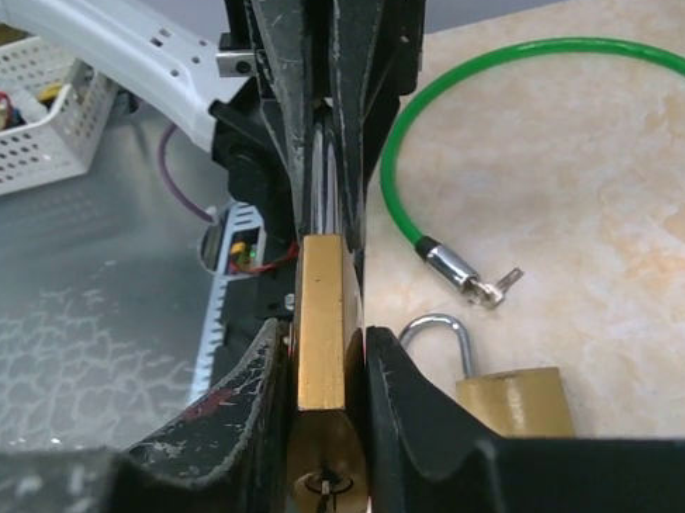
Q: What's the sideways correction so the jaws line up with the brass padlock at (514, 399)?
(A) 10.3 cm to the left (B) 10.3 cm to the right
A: (B) 10.3 cm to the right
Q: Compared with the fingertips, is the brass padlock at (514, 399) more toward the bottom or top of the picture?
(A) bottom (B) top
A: (A) bottom
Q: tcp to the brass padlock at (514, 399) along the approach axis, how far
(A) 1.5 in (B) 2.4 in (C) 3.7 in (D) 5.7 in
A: (C) 3.7 in
